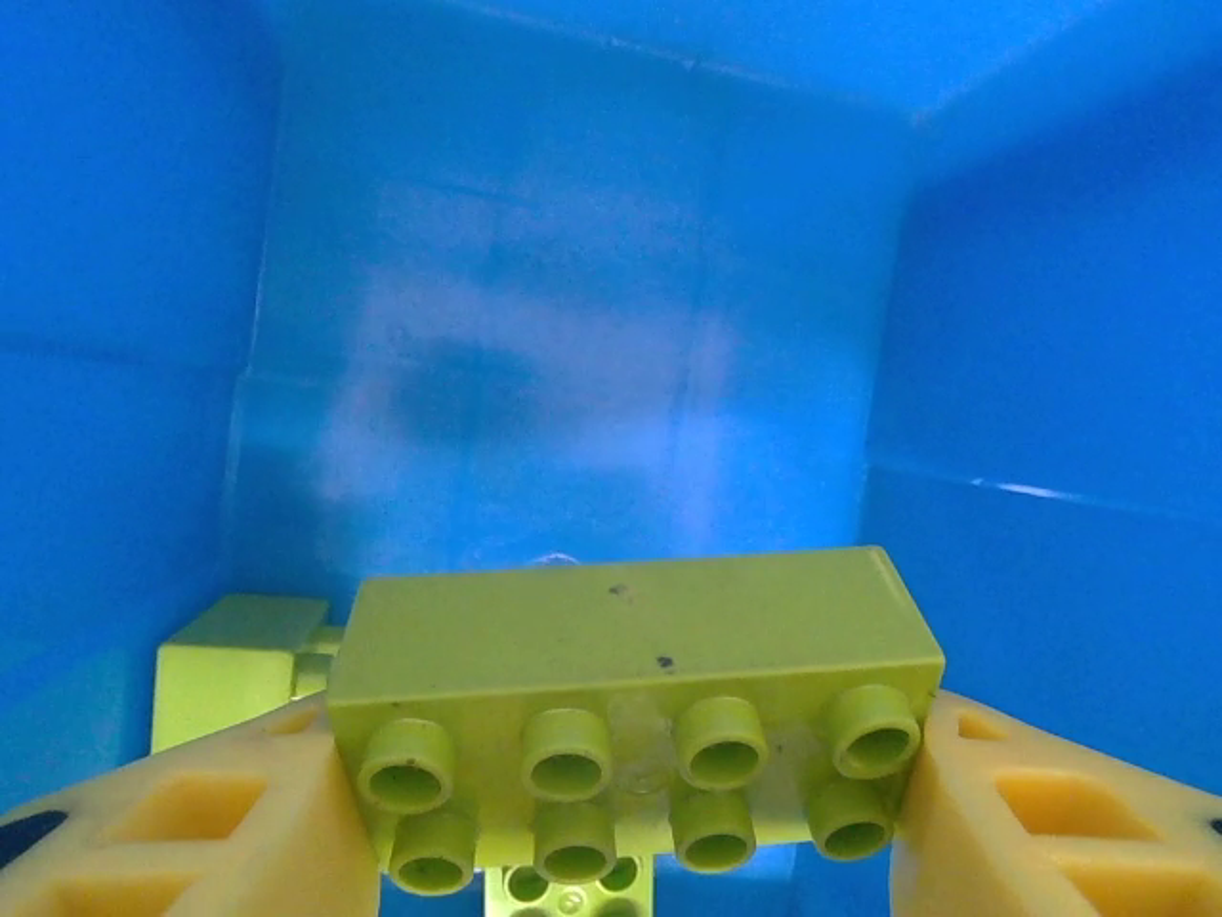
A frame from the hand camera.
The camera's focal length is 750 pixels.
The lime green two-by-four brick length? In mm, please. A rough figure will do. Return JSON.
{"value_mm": 62}

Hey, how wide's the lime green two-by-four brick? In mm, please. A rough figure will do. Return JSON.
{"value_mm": 35}

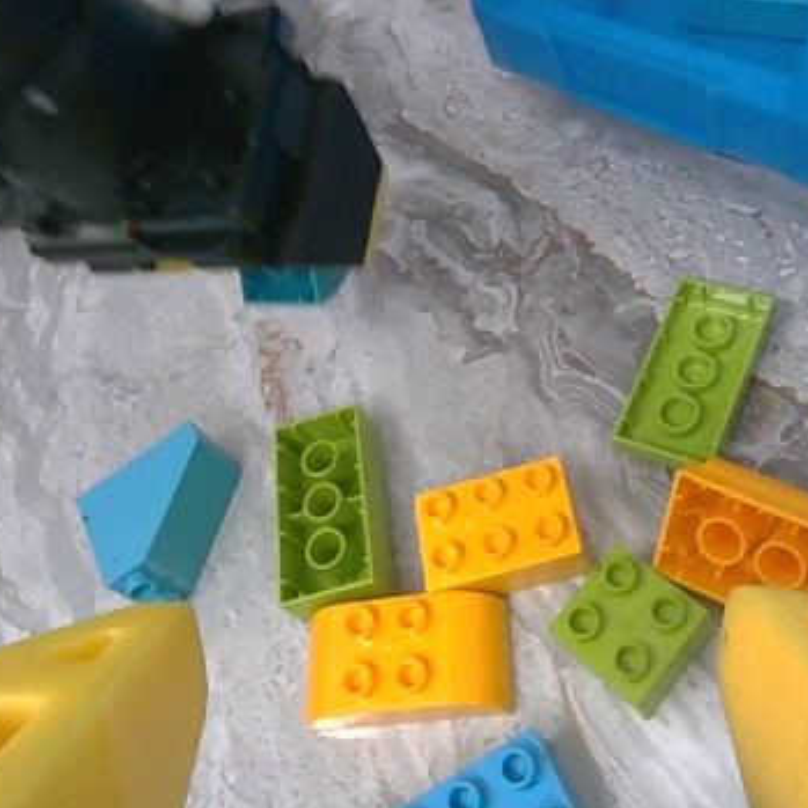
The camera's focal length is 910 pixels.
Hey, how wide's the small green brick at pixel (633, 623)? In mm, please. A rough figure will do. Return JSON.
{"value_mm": 35}

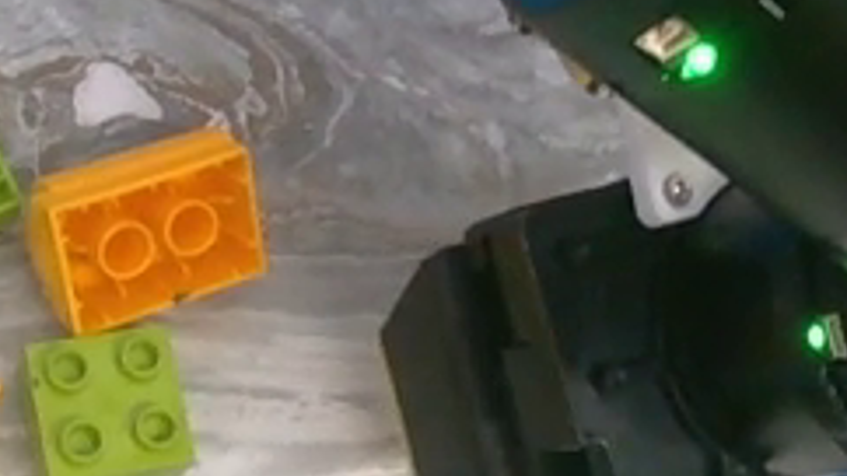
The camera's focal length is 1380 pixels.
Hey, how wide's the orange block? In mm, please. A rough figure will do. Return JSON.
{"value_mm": 51}

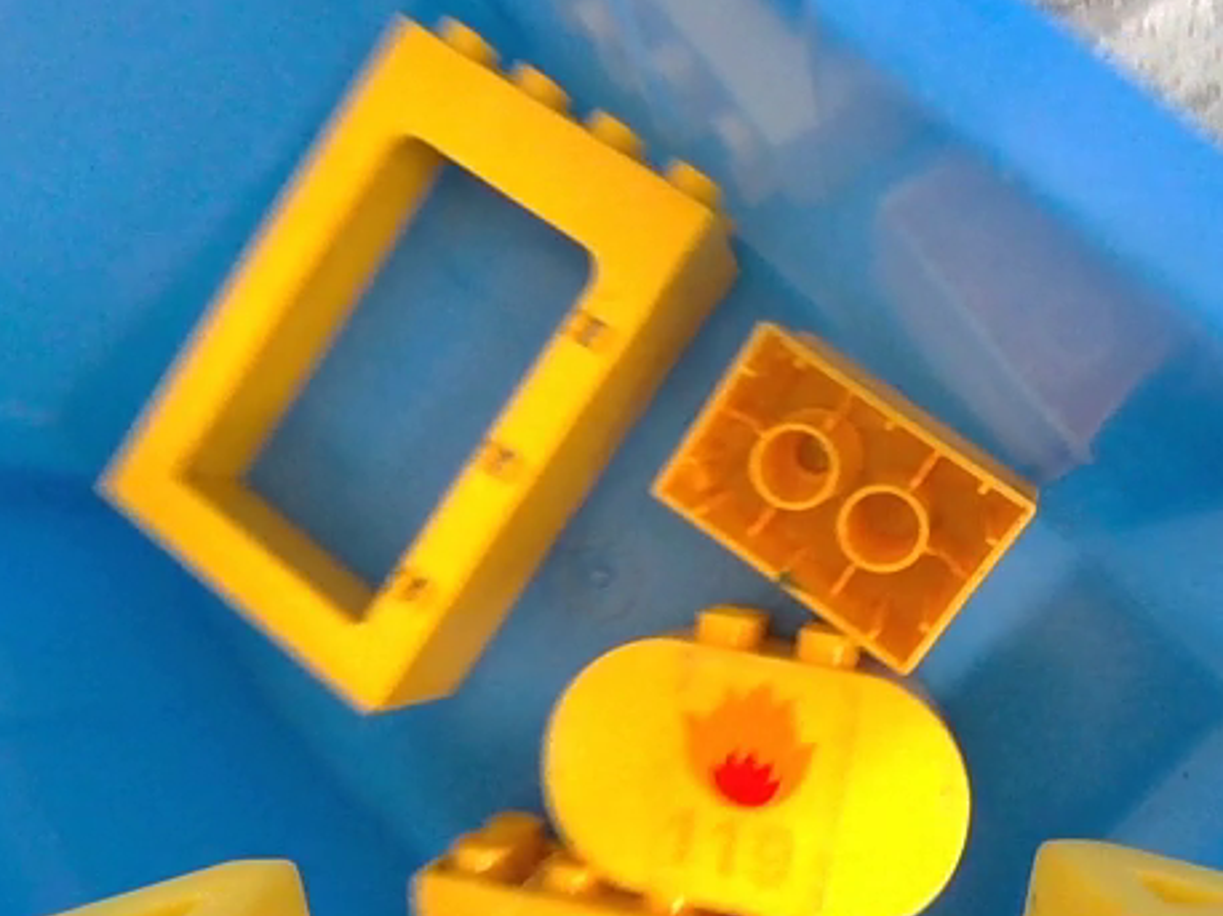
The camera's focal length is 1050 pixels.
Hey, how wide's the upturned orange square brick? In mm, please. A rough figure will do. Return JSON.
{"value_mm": 30}

